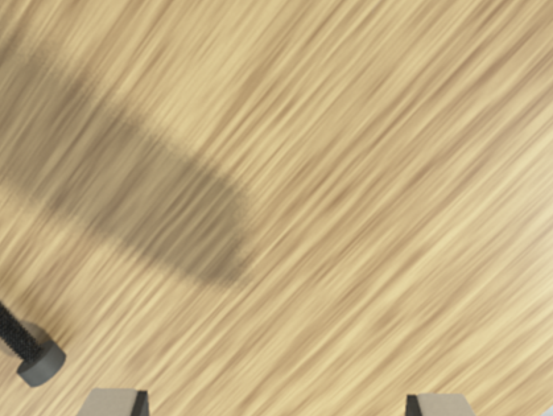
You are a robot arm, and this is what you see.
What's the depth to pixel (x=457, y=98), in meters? 0.142 m or so.
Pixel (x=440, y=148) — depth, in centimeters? Close to 14.6 cm.
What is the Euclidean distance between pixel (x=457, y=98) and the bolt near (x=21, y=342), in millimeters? Best guess: 116 mm.
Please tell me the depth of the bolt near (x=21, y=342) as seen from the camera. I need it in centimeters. Maybe 15.8 cm.
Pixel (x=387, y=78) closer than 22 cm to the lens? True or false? True
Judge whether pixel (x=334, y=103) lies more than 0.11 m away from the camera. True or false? True
